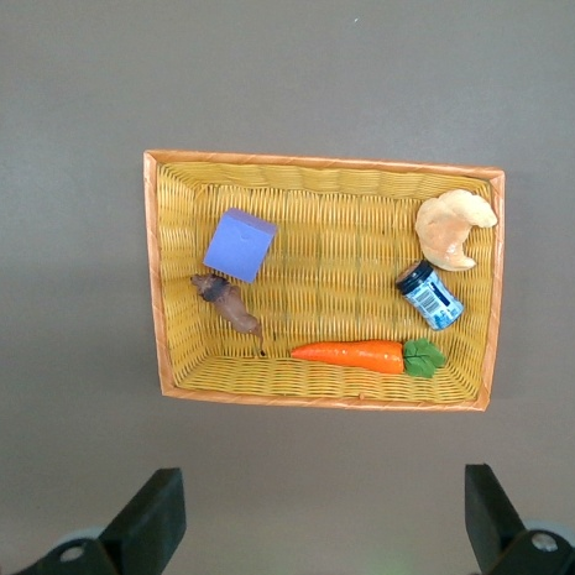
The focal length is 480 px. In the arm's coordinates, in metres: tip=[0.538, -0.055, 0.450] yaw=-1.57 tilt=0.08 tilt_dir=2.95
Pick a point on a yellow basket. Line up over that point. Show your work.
Yellow basket: at (153, 286)
Going straight down, the gripper lands at: (350, 277)
Offset right in the picture ≈ -0.220 m
Offset up in the picture ≈ 0.003 m
Picture right, in the arm's axes = (cos(yaw), sin(yaw)) = (cos(-1.57), sin(-1.57)) = (0.001, -1.000)
Picture up, in the arm's axes = (-sin(yaw), cos(yaw)) = (1.000, 0.001)
Move = offset right × picture right + offset up × picture up = -0.220 × (0.001, -1.000) + 0.003 × (1.000, 0.001) = (0.003, 0.220) m
Target = tip + move = (0.538, -0.055) + (0.003, 0.220) = (0.541, 0.165) m
Length of the move = √(0.003² + 0.220²) = 0.220 m
Lined up already (within 0.02 m)? 0.220 ≥ 0.02, so no
